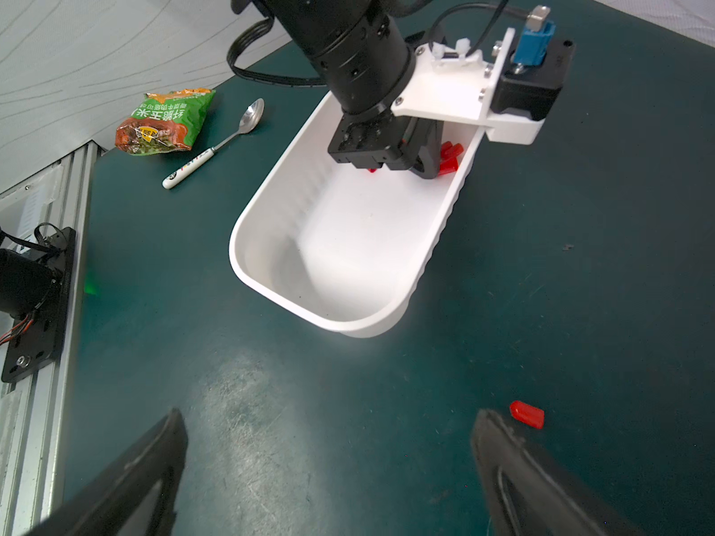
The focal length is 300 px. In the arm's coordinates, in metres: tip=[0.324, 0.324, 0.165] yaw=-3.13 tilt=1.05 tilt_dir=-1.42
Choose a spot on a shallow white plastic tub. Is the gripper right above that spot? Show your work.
Shallow white plastic tub: pixel (336, 233)
Going straight down, the gripper lands at: (375, 454)
Error right in the image ~ -0.024 m
Error up in the image ~ 0.189 m
Image right, in the arm's axes = (cos(yaw), sin(yaw)) = (cos(-3.13), sin(-3.13)) = (-1.000, -0.012)
Image up, in the arm's axes = (-sin(yaw), cos(yaw)) = (0.012, -1.000)
Move = error right * image right + error up * image up = -0.024 * (-1.000, -0.012) + 0.189 * (0.012, -1.000) = (0.026, -0.189) m
Goal = tip + move = (0.324, 0.324) + (0.026, -0.189) = (0.350, 0.135) m
Distance to move = sqrt(0.026**2 + (-0.189)**2) = 0.191 m
Lined up (within 0.02 m)? 0.191 >= 0.02, so no
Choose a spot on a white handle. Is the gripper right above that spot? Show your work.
White handle: pixel (193, 164)
Going straight down, the gripper lands at: (375, 454)
Error right in the image ~ -0.235 m
Error up in the image ~ 0.343 m
Image right, in the arm's axes = (cos(yaw), sin(yaw)) = (cos(-3.13), sin(-3.13)) = (-1.000, -0.012)
Image up, in the arm's axes = (-sin(yaw), cos(yaw)) = (0.012, -1.000)
Move = error right * image right + error up * image up = -0.235 * (-1.000, -0.012) + 0.343 * (0.012, -1.000) = (0.239, -0.340) m
Goal = tip + move = (0.324, 0.324) + (0.239, -0.340) = (0.563, -0.016) m
Distance to move = sqrt(0.239**2 + (-0.340)**2) = 0.416 m
Lined up (within 0.02 m)? 0.416 >= 0.02, so no
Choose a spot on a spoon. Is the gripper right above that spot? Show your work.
Spoon: pixel (250, 119)
Going straight down, the gripper lands at: (375, 454)
Error right in the image ~ -0.149 m
Error up in the image ~ 0.402 m
Image right, in the arm's axes = (cos(yaw), sin(yaw)) = (cos(-3.13), sin(-3.13)) = (-1.000, -0.012)
Image up, in the arm's axes = (-sin(yaw), cos(yaw)) = (0.012, -1.000)
Move = error right * image right + error up * image up = -0.149 * (-1.000, -0.012) + 0.402 * (0.012, -1.000) = (0.154, -0.400) m
Goal = tip + move = (0.324, 0.324) + (0.154, -0.400) = (0.478, -0.076) m
Distance to move = sqrt(0.154**2 + (-0.400)**2) = 0.429 m
Lined up (within 0.02 m)? 0.429 >= 0.02, so no
